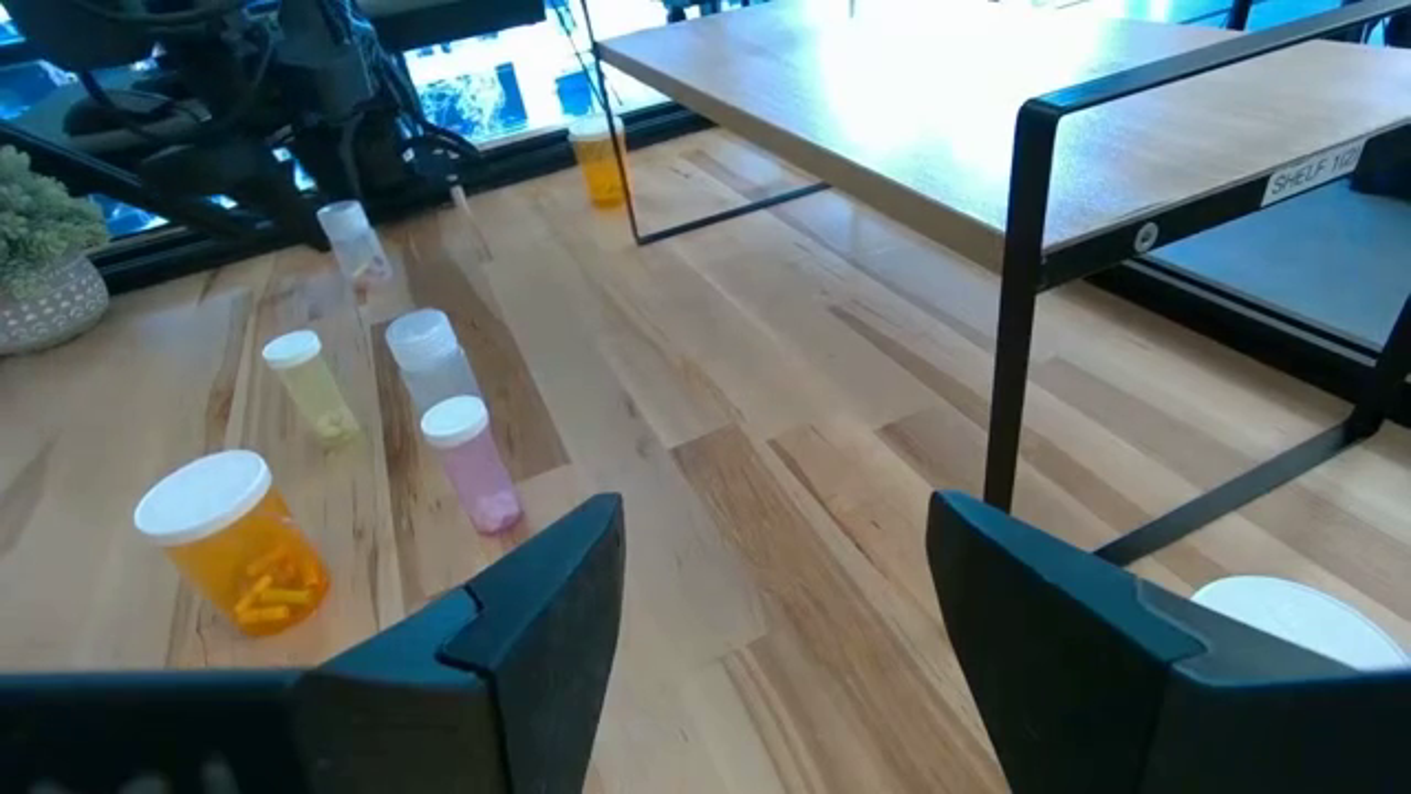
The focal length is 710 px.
Give your best guess for how wide the pink bottle near [457, 417] is. (Unit: mm)
Answer: 23 mm.
Of the yellowish bottle near [296, 362] and the white bottle cap near [212, 488], which is a longer way from the camera?
[A] the yellowish bottle
[B] the white bottle cap
Answer: [A]
How long is it, the pink bottle near [457, 417]?
[A] 66 mm
[B] 35 mm
Answer: [A]
How far is it from the pink bottle near [457, 417] over to the white bottle cap near [212, 488]?
[A] 48 mm
[B] 25 mm
[C] 93 mm
Answer: [C]
what is distance of the pink bottle near [457, 417] to the camera
[A] 579 mm
[B] 1140 mm
[C] 149 mm
[D] 294 mm
Answer: [D]
